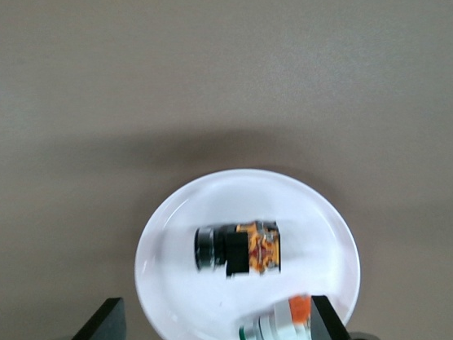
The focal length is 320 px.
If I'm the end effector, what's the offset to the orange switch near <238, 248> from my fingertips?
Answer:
Right: 1.2 cm, up: 0.4 cm and forward: 7.8 cm
